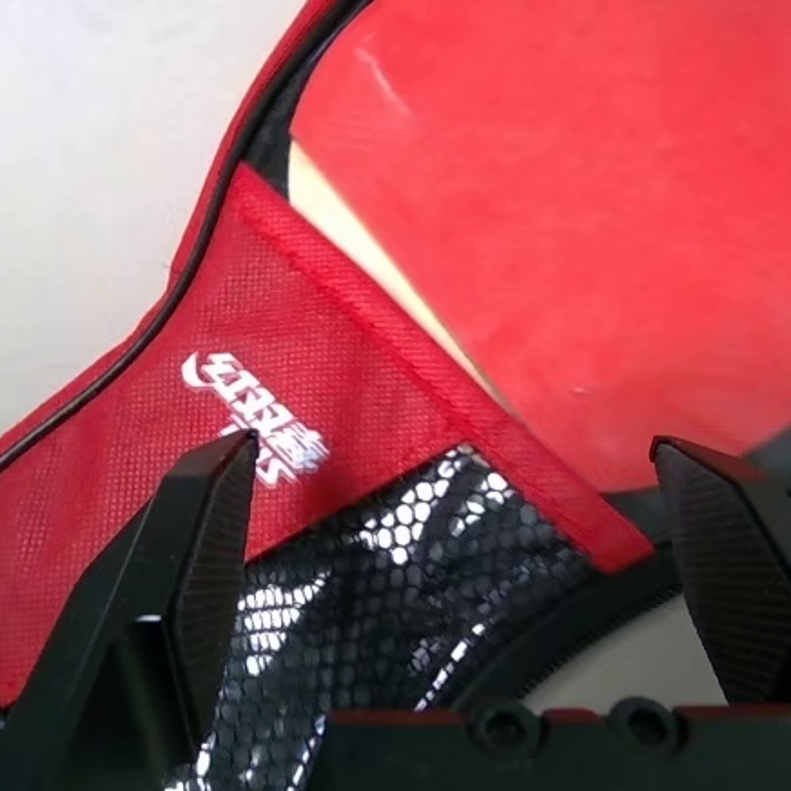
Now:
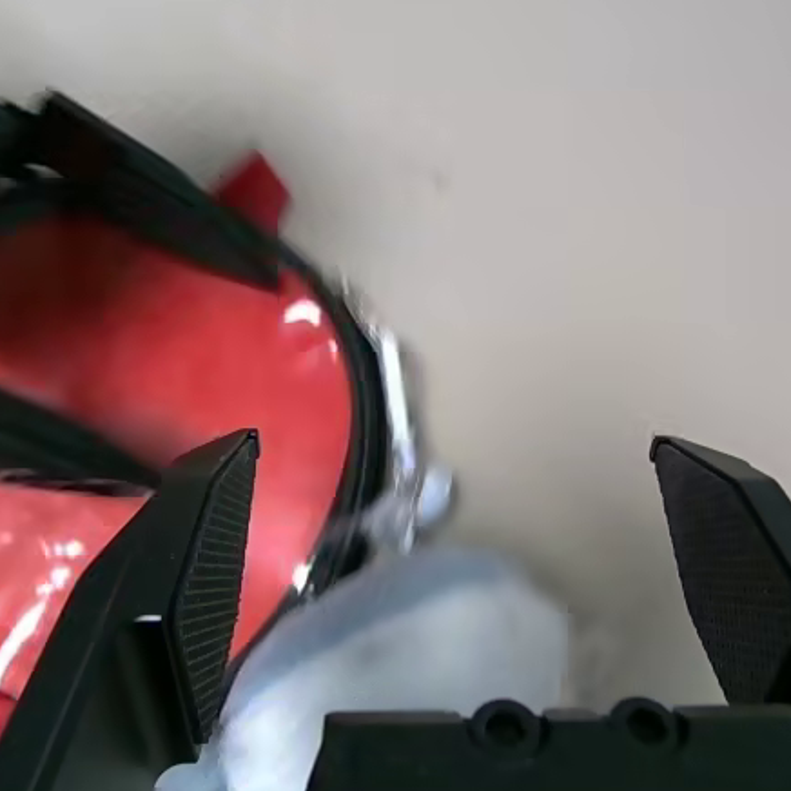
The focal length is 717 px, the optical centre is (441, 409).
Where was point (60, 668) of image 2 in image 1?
on the gripper
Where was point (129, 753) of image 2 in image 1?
on the gripper
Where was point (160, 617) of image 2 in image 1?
on the gripper
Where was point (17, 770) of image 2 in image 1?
on the gripper
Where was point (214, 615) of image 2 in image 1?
on the gripper
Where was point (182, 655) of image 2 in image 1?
on the gripper
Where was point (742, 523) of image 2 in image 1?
on the gripper
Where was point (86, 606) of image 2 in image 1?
on the gripper
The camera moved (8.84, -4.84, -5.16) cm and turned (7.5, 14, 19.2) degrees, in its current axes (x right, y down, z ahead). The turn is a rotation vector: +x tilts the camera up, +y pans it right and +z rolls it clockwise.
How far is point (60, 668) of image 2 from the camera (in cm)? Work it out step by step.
Match in image 1: it moves with the camera, so can't triangulate
Depth by eye ≈ 7.0 cm
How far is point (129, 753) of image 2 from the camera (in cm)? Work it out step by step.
Match in image 1: it moves with the camera, so can't triangulate
Depth by eye ≈ 7.9 cm
